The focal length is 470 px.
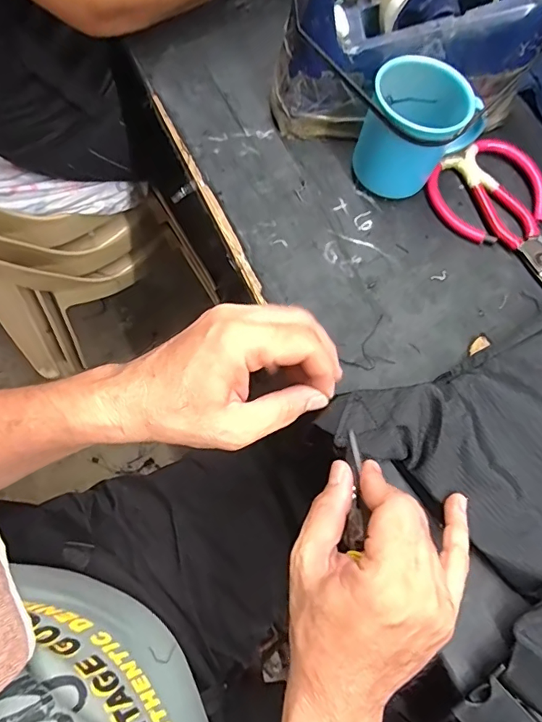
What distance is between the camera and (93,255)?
2.409 feet

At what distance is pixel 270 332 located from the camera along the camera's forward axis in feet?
0.934

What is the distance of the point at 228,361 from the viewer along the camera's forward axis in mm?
275

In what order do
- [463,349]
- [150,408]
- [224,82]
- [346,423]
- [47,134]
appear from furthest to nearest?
[47,134] > [224,82] > [463,349] > [346,423] > [150,408]

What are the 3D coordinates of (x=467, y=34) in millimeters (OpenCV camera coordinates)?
(146, -242, 349)

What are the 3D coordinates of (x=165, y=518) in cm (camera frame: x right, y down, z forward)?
(-9.9, 14.8, 44.2)

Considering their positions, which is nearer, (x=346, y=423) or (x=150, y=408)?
(x=150, y=408)

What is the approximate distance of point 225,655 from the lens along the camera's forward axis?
0.463 meters

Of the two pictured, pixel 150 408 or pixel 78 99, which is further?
pixel 78 99

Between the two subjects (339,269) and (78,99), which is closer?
(339,269)

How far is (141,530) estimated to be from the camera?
0.435m

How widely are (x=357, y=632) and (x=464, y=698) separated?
0.117 meters

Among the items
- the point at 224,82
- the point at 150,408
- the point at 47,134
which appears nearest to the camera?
the point at 150,408

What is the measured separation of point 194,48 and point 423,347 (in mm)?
361

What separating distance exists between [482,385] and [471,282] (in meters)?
0.100

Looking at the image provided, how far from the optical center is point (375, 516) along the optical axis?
0.270m

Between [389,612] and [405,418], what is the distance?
0.411 ft

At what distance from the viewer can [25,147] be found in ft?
1.735

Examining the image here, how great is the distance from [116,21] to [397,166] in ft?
0.899

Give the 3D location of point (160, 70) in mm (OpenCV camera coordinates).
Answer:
(-105, -278, 451)

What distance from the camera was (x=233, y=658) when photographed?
1.547 feet

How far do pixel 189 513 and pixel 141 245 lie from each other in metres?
0.498

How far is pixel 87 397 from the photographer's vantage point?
0.291 metres
